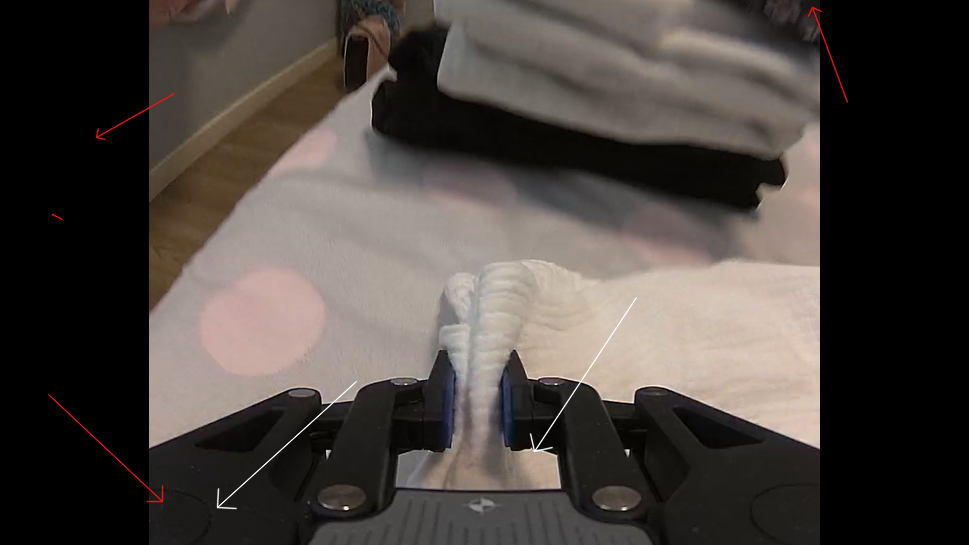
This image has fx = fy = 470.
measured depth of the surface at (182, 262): 35.9in
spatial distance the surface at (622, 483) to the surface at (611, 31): 10.3in
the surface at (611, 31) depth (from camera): 9.8in
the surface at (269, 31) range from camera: 51.0in
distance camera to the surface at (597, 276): 11.9in
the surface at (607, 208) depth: 13.9in
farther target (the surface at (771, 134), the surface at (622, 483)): The surface at (771, 134)
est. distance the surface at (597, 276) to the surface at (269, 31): 59.6in
